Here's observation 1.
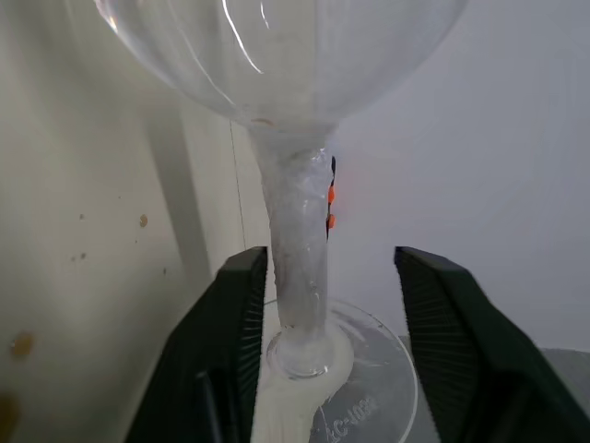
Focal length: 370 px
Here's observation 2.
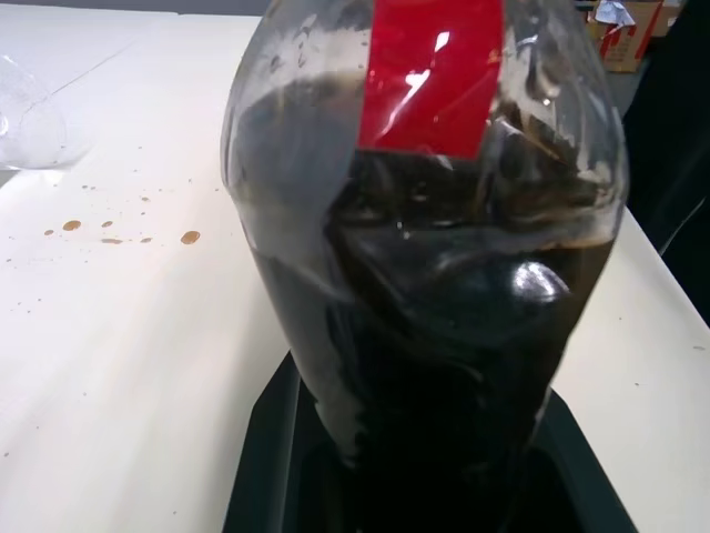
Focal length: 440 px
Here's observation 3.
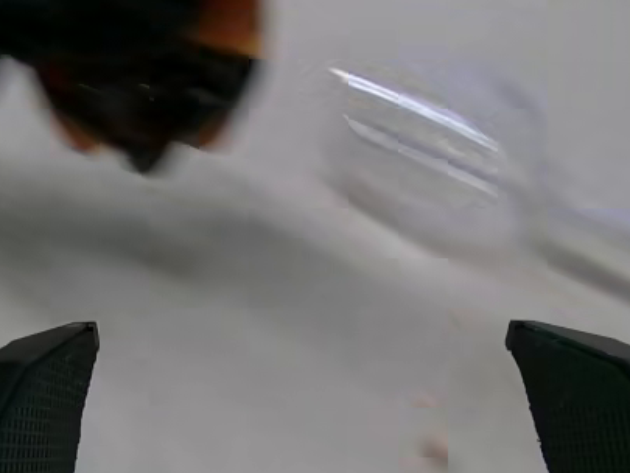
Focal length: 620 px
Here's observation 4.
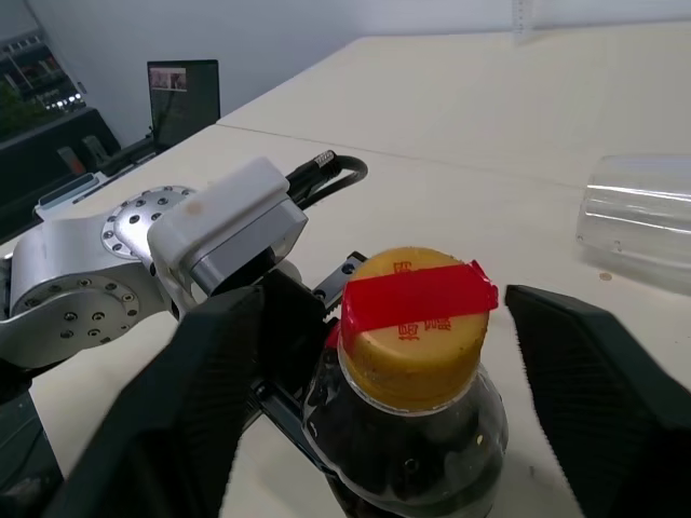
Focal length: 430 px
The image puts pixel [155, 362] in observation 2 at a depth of 6.7 in.
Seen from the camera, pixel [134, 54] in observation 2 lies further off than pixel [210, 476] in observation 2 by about 12.1 in.
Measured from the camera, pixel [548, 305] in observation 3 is 11.2 in away.
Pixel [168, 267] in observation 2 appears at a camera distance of 8.3 in.
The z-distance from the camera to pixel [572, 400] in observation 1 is 2.4 in.
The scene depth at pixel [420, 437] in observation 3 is 8.0 in.
